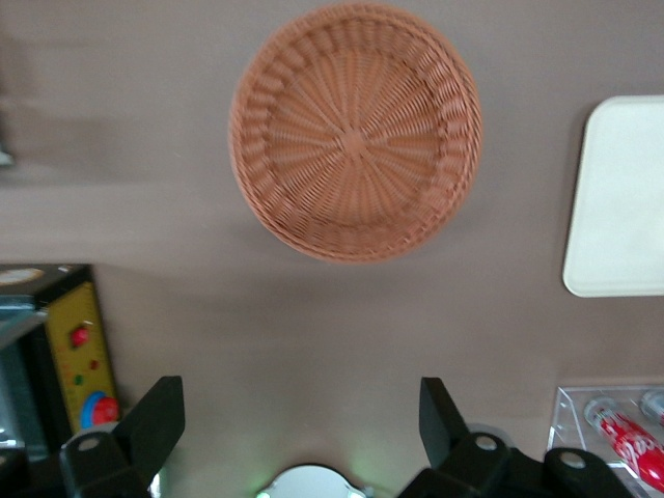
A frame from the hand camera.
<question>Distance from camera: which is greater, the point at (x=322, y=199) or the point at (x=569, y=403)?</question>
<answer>point at (x=569, y=403)</answer>
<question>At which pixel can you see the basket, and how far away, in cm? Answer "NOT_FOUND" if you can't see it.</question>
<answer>(x=355, y=129), 50.0 cm</answer>
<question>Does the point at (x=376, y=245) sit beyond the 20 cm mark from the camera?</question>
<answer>yes</answer>
